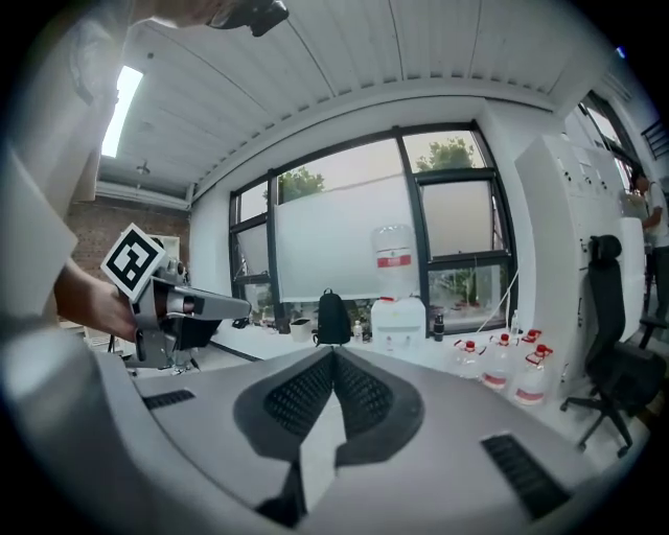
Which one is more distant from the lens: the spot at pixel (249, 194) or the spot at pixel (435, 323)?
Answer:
spot at pixel (249, 194)
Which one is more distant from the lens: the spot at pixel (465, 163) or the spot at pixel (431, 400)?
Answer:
spot at pixel (465, 163)
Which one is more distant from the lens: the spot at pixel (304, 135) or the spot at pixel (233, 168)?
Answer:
spot at pixel (233, 168)
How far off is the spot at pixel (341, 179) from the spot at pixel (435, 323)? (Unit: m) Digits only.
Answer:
1.74
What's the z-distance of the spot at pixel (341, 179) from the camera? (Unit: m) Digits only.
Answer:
1.65
